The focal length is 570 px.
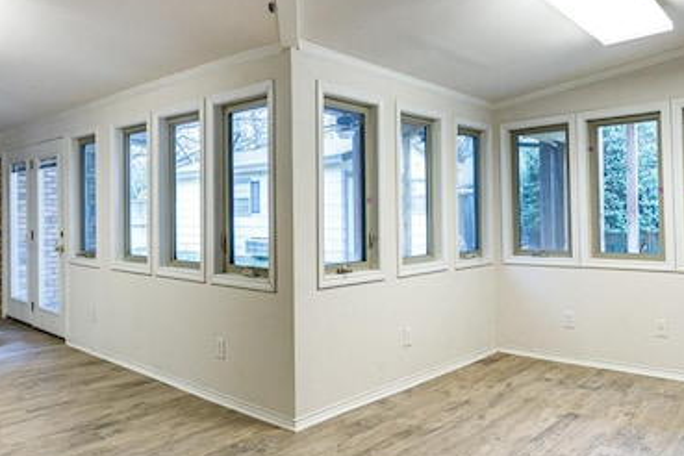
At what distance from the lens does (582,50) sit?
390 cm

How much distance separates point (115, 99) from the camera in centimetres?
471

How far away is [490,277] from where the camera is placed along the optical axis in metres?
5.04

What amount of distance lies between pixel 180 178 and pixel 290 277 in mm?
1479

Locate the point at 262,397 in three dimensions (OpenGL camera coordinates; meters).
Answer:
(-0.48, -1.02, -3.45)

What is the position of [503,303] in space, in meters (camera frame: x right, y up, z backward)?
(1.42, -0.66, -5.07)

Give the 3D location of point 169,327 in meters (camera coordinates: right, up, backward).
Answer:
(-1.26, -0.72, -4.16)

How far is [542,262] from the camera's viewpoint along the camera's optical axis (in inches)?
190

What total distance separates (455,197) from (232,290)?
1996mm

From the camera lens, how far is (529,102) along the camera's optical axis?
4880 millimetres

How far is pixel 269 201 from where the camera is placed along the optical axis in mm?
3458

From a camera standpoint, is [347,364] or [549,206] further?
[549,206]

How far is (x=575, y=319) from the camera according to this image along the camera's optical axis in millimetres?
4663

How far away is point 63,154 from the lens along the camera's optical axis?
5.47 metres

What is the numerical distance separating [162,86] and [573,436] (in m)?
3.57

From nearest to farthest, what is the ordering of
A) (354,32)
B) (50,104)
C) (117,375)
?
(354,32) → (117,375) → (50,104)

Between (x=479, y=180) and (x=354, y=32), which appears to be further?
(x=479, y=180)

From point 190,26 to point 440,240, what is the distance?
94.9 inches

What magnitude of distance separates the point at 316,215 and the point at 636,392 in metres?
2.54

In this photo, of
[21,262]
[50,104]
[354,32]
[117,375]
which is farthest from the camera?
[21,262]

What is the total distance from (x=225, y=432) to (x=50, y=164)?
13.1 ft

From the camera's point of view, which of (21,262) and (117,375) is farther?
(21,262)

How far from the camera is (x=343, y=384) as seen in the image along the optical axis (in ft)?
11.8
